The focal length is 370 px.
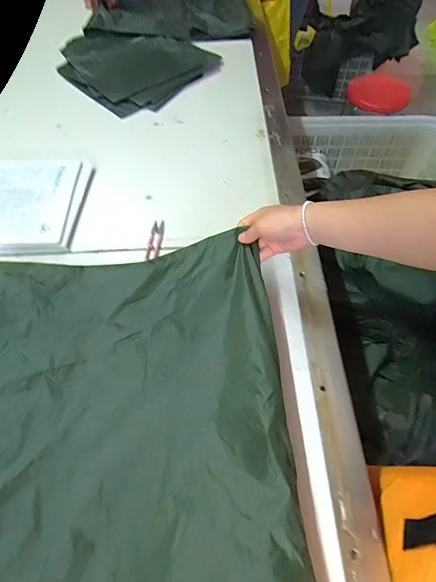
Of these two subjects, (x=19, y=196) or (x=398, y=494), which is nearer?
(x=398, y=494)

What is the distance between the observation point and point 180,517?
1.314ft

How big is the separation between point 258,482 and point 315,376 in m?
0.179

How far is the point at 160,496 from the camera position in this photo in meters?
0.420

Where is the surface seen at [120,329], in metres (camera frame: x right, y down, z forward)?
(-0.142, 0.056, 0.536)

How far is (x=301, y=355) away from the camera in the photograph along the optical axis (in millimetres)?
529

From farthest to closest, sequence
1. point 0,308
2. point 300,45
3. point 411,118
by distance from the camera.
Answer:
point 300,45, point 411,118, point 0,308

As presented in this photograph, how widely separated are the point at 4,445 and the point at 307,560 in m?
0.361

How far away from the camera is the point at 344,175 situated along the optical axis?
1.150 m

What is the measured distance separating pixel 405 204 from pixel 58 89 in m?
0.879

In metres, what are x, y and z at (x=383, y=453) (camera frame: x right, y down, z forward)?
(0.378, 0.371, 0.842)

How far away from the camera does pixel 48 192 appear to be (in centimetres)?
68.0

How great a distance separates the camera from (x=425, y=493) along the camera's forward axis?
0.430m

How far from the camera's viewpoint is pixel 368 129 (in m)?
1.646

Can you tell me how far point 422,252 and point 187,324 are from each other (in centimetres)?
29.6

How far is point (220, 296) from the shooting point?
511 mm

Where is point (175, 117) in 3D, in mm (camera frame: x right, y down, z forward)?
(-96, -396, 839)

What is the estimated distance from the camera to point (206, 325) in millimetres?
500

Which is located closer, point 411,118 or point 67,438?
point 67,438

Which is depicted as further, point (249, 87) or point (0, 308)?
point (249, 87)

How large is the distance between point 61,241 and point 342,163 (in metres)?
1.468

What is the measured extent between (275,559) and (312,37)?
2.135 m

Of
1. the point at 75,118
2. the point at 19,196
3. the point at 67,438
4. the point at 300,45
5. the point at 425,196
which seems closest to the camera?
the point at 425,196
